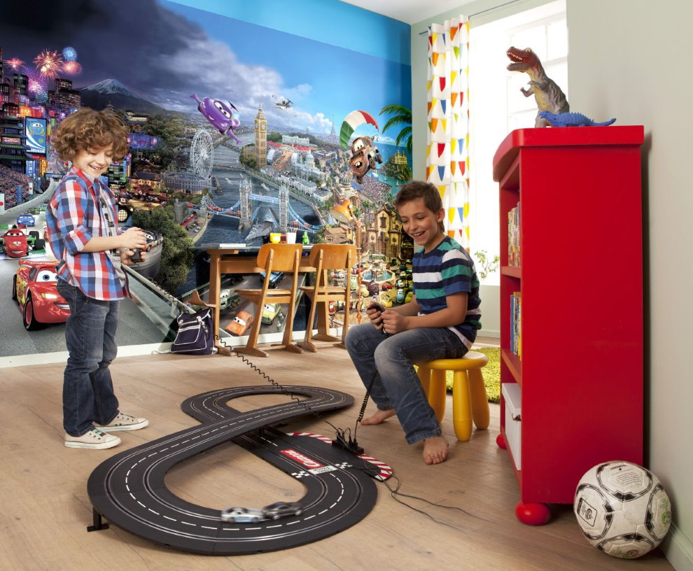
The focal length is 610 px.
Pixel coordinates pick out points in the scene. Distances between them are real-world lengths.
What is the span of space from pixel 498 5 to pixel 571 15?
10.4 feet

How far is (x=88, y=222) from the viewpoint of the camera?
2.03 metres

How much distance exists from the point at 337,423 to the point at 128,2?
131 inches

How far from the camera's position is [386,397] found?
7.52ft

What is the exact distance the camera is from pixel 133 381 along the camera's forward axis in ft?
10.5

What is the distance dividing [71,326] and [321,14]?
4.02 m

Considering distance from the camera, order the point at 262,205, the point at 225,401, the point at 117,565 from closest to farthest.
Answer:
the point at 117,565
the point at 225,401
the point at 262,205

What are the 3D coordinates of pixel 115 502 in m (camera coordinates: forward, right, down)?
(1.45, -0.55, 0.52)

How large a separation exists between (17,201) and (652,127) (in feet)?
12.1

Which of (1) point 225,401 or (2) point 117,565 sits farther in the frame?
(1) point 225,401

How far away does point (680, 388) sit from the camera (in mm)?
1198

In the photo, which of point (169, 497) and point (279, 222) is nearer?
point (169, 497)

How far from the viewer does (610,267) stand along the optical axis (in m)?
1.38

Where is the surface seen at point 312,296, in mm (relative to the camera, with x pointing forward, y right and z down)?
(4578, -256, 82)

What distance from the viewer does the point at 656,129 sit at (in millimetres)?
1334

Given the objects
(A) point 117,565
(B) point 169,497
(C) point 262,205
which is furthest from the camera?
(C) point 262,205

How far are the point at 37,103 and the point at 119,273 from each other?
2.39 metres

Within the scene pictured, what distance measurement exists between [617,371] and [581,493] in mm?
289

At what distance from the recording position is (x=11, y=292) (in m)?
3.76

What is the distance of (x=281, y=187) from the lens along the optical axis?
4918 millimetres

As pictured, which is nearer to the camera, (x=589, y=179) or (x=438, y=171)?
(x=589, y=179)

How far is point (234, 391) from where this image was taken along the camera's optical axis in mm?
2812

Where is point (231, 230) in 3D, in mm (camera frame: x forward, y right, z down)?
(4633, -879, -419)
